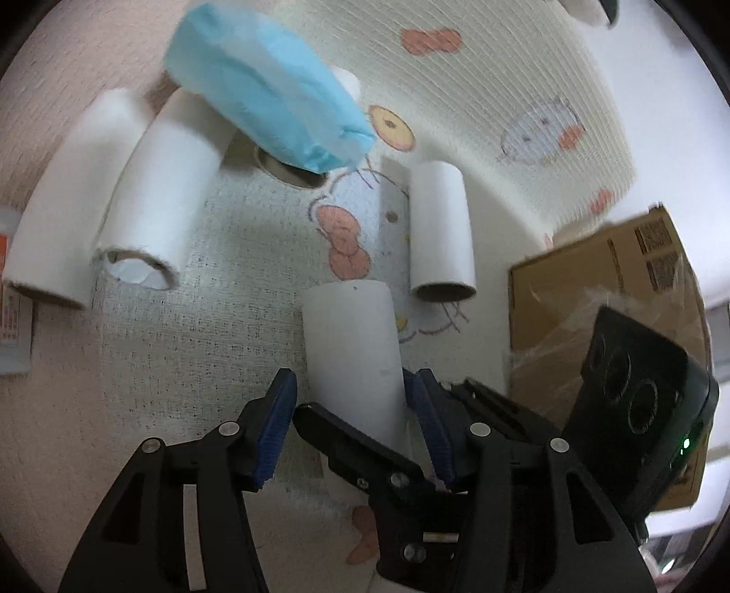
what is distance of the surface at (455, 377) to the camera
17.7 centimetres
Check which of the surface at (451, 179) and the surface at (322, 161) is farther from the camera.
the surface at (451, 179)
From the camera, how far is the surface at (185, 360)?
9.7 centimetres
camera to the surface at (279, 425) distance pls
8.9 centimetres
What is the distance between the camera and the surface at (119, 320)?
8.3 centimetres
